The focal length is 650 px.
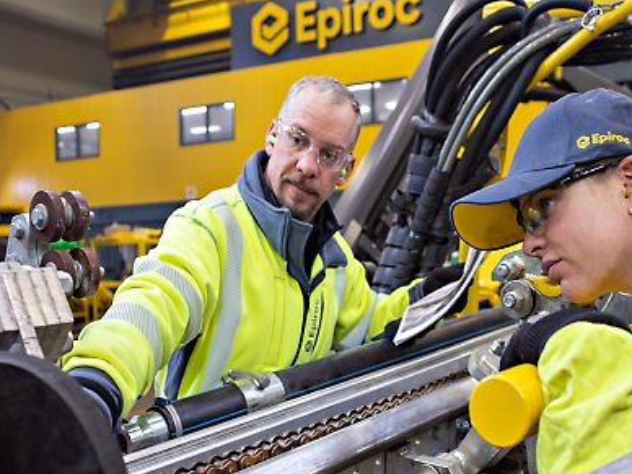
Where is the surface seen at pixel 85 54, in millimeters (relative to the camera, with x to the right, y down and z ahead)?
(-5506, -4369, 15801)

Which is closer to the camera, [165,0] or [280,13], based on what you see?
[280,13]

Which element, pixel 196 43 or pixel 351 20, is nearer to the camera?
pixel 351 20

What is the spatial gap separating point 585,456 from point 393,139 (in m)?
3.08

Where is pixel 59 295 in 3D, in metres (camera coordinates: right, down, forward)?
(-0.34, 0.08, 0.87)

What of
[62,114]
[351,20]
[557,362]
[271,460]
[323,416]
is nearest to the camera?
[557,362]

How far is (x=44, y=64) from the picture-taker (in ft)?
49.3

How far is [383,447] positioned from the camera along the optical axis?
1.18 m

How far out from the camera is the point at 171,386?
68.4 inches

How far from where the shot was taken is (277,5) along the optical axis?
11368 mm

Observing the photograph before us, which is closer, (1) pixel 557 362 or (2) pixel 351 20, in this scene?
(1) pixel 557 362

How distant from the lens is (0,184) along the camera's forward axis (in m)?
14.2

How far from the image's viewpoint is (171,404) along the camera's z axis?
127 centimetres

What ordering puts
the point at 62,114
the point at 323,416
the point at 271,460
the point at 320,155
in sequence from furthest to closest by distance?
1. the point at 62,114
2. the point at 320,155
3. the point at 323,416
4. the point at 271,460

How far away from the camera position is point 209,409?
4.26ft

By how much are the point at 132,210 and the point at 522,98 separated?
36.2ft

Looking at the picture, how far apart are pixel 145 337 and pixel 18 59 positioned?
1518cm

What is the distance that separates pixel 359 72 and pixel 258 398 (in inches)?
365

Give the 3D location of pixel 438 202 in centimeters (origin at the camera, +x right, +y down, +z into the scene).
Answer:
(50, -14, 263)

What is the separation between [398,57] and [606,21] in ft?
25.5

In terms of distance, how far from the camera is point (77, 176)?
43.2 feet

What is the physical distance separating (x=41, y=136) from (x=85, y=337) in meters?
13.7

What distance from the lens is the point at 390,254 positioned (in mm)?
2822
